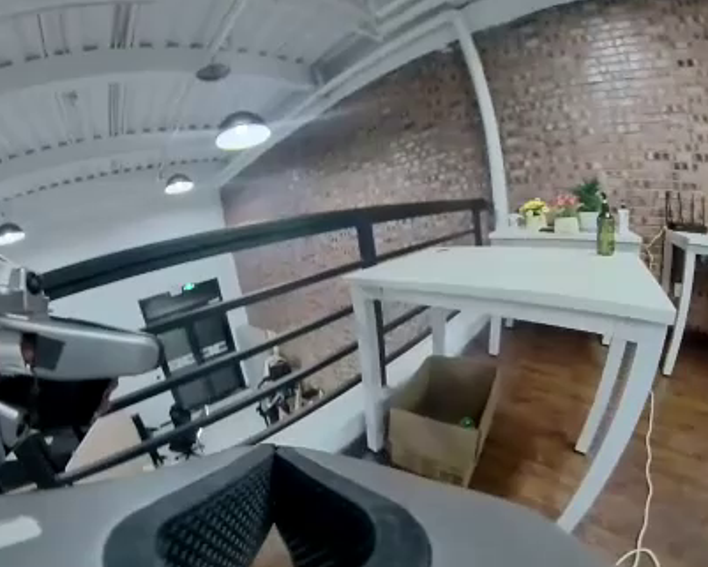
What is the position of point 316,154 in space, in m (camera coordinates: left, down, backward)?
(0.405, -1.633, -3.245)

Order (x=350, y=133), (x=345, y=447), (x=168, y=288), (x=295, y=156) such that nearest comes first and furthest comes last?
(x=345, y=447) < (x=350, y=133) < (x=295, y=156) < (x=168, y=288)

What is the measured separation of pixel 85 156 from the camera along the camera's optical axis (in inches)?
87.31

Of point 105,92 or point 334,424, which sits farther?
point 105,92

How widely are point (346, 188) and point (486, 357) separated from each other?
231.4 centimetres

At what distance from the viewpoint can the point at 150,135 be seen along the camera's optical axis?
283.9 centimetres

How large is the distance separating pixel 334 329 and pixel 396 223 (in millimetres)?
1775

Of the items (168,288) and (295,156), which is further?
(168,288)

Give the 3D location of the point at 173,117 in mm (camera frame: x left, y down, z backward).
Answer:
(2217, -2332, -2764)

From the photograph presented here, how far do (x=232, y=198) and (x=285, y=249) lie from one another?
1.941m

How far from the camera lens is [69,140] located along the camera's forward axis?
6.523 ft

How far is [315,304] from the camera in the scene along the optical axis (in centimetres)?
406.0

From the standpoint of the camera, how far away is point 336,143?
118.54 inches

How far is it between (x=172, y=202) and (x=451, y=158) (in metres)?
4.944

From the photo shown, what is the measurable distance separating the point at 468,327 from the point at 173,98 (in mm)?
3791

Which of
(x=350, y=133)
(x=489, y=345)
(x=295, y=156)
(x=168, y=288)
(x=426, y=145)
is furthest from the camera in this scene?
(x=168, y=288)

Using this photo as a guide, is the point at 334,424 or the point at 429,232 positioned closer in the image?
the point at 334,424

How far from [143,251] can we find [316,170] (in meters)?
3.120

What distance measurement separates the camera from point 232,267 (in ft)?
19.056

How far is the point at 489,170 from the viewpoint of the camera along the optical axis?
2111 mm

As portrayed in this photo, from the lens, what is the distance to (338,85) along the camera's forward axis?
263.0cm

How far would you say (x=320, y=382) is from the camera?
4.205 metres

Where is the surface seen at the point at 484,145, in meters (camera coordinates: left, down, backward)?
(-1.082, -1.097, -2.071)
